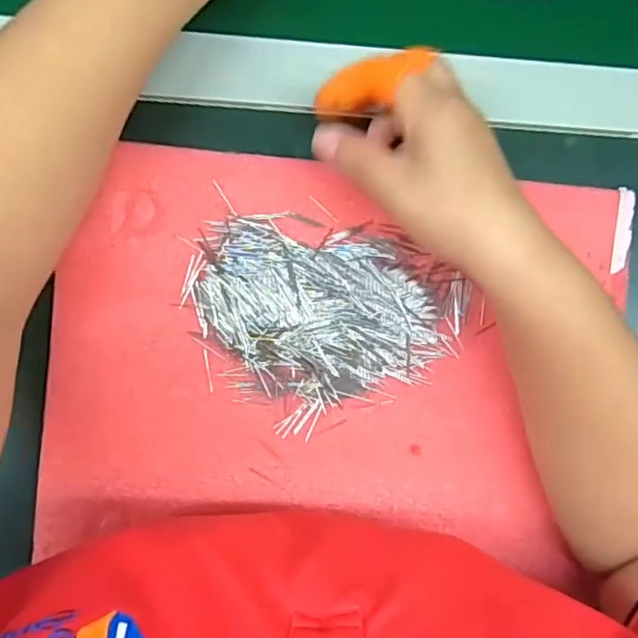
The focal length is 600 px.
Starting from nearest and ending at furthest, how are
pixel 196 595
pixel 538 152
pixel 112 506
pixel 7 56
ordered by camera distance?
pixel 196 595 < pixel 7 56 < pixel 112 506 < pixel 538 152

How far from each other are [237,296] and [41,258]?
0.350ft

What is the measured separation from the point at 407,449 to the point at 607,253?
0.576 ft

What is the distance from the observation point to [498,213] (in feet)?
0.963

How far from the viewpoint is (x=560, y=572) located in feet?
1.183

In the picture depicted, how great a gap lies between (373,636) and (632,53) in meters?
0.429

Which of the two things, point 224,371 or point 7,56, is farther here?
point 224,371

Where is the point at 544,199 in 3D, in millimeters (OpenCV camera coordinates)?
(145, -74, 384)

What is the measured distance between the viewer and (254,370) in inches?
14.21

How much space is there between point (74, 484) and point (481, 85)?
0.360 meters

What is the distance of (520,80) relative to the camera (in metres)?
0.404

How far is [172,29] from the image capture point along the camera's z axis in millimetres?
329

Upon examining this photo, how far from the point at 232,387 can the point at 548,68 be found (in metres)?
0.288

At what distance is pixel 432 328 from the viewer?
1.207 ft

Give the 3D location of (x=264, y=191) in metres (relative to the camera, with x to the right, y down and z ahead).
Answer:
(-0.031, -0.074, 0.370)

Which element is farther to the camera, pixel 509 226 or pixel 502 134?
pixel 502 134

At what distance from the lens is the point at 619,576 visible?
31.6 centimetres

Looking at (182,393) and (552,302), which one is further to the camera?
(182,393)

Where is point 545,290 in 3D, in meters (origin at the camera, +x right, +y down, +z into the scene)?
(0.111, -0.013, 0.290)

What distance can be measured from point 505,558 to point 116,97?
1.123 feet

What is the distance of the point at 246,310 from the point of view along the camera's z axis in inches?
14.17

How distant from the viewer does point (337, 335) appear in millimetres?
361

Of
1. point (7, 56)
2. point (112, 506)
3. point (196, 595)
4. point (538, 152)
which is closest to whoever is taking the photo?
point (196, 595)
